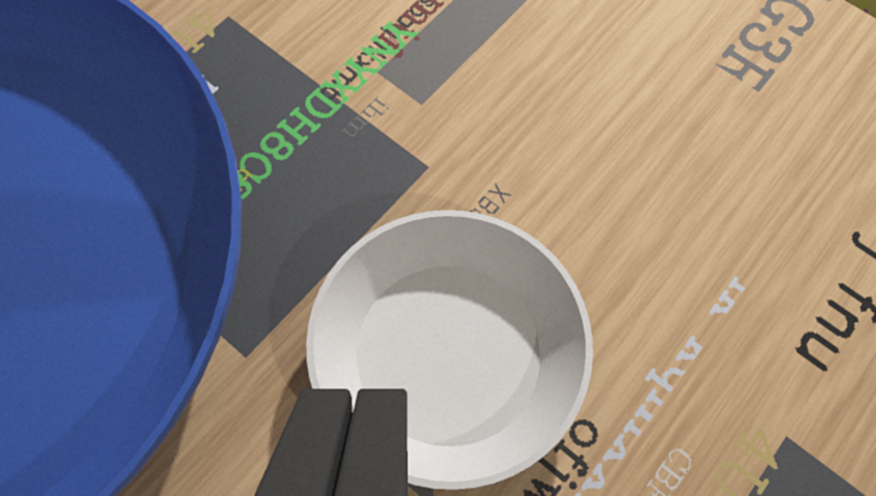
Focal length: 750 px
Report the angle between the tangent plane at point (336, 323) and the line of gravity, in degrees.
38 deg
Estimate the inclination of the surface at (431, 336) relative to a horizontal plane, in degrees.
0 deg
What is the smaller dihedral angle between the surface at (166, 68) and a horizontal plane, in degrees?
55 deg
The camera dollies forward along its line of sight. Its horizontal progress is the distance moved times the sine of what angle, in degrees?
22 deg
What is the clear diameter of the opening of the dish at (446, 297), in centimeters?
6cm
